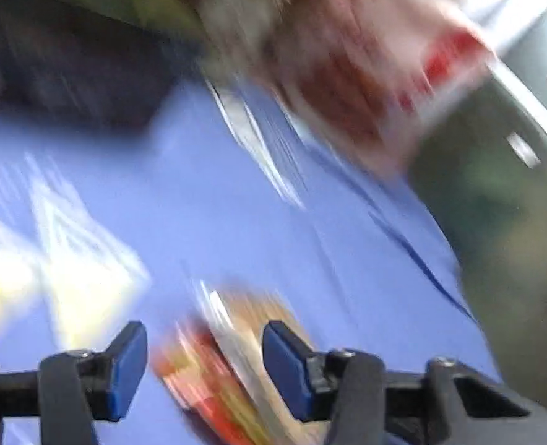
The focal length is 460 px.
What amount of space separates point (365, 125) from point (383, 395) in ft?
1.539

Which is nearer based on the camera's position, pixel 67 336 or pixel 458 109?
pixel 67 336

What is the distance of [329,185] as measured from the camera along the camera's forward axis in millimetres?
450

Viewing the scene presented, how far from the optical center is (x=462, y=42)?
1.595 feet

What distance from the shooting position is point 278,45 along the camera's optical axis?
0.524 m

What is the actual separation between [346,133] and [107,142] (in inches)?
12.60

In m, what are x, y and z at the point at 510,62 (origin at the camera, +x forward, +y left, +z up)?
(0.613, -0.371, 0.241)

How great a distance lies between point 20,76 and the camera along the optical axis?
217 millimetres

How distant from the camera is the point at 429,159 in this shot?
696 millimetres

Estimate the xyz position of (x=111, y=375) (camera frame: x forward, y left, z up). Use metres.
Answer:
(0.093, 0.035, -0.034)

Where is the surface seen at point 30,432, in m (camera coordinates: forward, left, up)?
(0.138, 0.086, -0.077)

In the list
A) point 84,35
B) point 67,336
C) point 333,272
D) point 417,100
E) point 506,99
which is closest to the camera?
point 67,336

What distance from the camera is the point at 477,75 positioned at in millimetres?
509

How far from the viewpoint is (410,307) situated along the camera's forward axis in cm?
41.6

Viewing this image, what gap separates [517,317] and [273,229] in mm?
445

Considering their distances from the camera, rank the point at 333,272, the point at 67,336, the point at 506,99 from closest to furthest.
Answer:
the point at 67,336 → the point at 333,272 → the point at 506,99

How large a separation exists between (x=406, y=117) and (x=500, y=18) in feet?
1.022

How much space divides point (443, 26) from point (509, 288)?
36.2 centimetres

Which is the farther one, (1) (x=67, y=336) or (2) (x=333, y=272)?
(2) (x=333, y=272)

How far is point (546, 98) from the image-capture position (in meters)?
0.575

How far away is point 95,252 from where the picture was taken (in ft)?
0.707

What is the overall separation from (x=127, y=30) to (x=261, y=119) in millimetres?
231

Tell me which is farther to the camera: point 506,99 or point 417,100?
point 506,99
